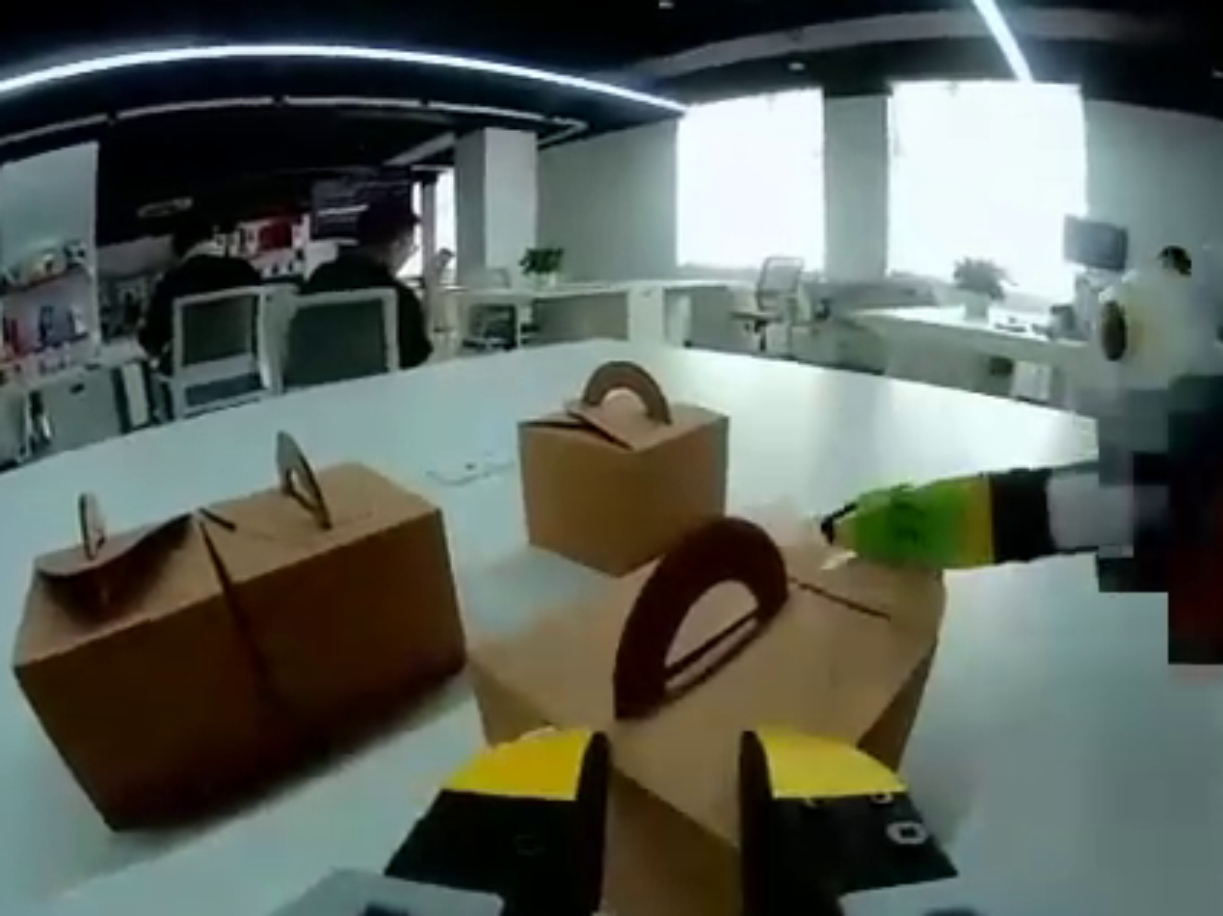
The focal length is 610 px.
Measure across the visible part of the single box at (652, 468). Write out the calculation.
True span: about 13.3 cm
Edge pixels: (518, 468), (727, 468)
Span in pixels = 727 - 518 = 209 px
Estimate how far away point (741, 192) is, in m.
4.71
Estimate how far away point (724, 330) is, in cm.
468.2
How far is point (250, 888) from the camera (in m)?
0.13
